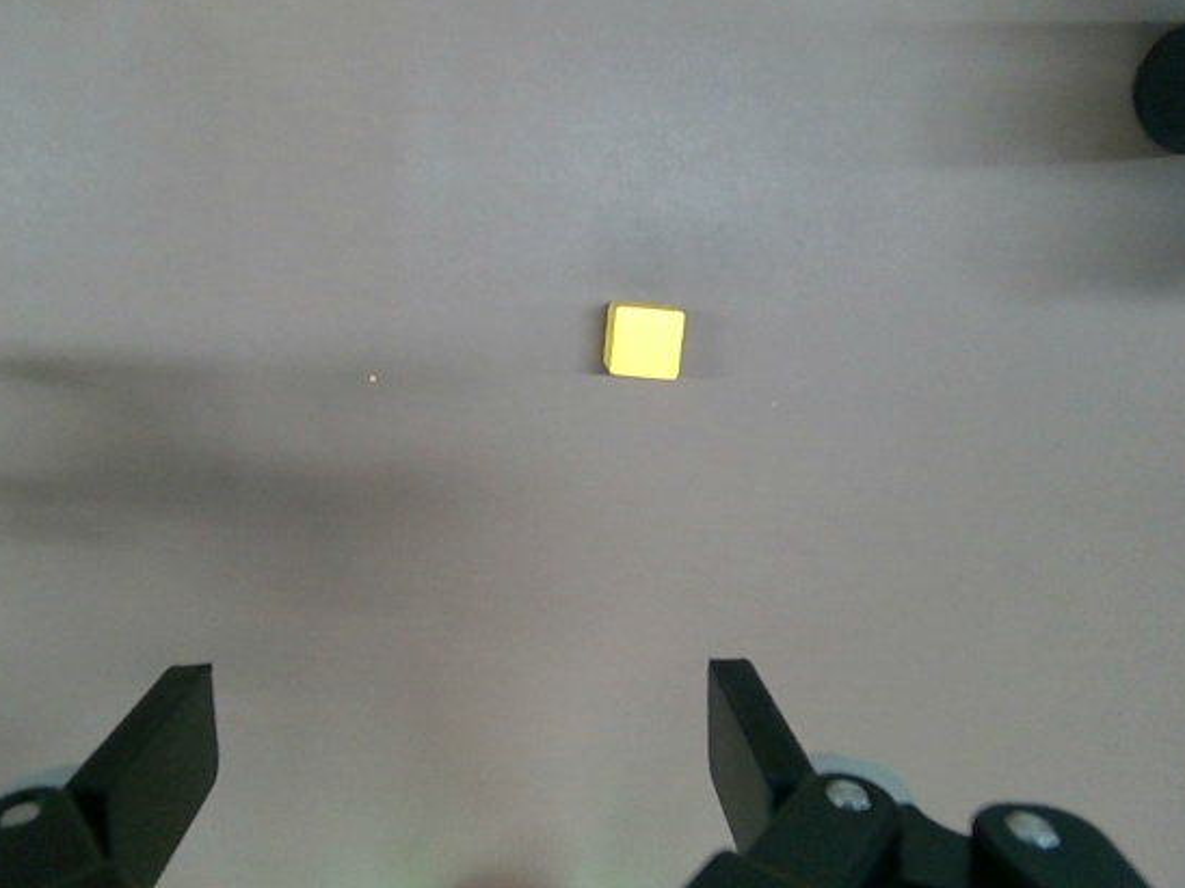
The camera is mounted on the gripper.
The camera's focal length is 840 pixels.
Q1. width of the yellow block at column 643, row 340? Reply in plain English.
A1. Maybe 5.6 centimeters.

